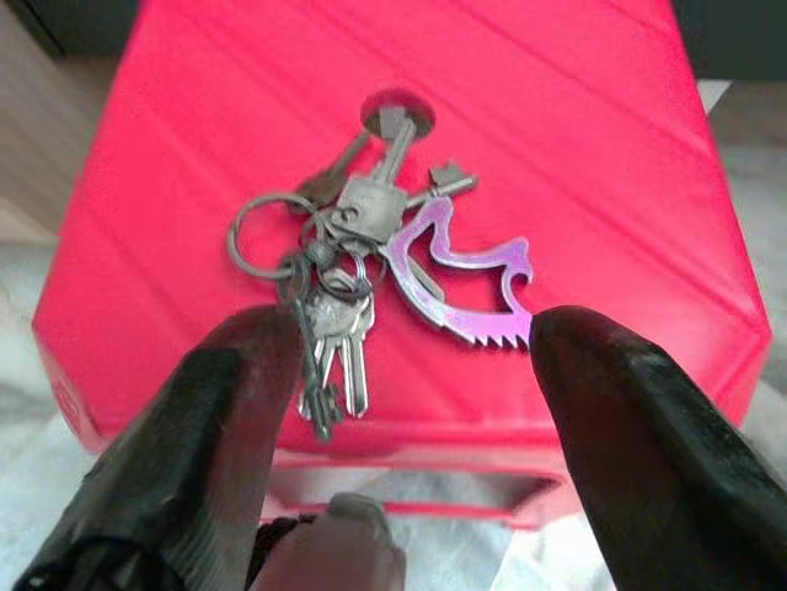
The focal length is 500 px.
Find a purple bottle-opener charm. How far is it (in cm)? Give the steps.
Pixel: (476, 326)
Endpoints: (393, 235), (518, 302)
Size in the image = √((518 - 393)² + (302 - 235)²) = 142 px
Actual size ≈ 4.5 cm
Depth = focal length × actual size / size in the image = 500 × 4.5 / 142 = 15.8 cm
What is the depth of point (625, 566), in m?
0.068
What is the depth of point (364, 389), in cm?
14.8
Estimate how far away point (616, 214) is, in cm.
17.1
